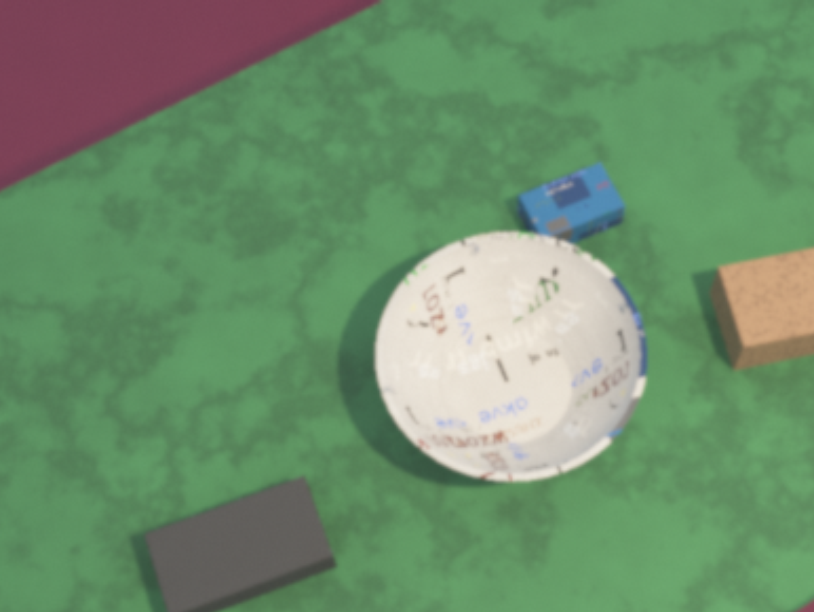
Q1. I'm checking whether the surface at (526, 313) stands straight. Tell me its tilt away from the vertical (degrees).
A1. 42

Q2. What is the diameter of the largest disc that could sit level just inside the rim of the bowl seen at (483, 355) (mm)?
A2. 159

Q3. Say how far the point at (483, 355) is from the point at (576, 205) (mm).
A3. 121

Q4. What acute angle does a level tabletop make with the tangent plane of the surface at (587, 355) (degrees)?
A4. 49

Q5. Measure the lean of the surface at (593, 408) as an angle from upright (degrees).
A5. 39

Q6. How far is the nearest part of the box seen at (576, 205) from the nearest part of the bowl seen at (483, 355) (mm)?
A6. 32

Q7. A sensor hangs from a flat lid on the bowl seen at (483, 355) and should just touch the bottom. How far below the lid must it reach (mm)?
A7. 55

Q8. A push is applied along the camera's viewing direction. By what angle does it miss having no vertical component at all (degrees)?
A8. 64

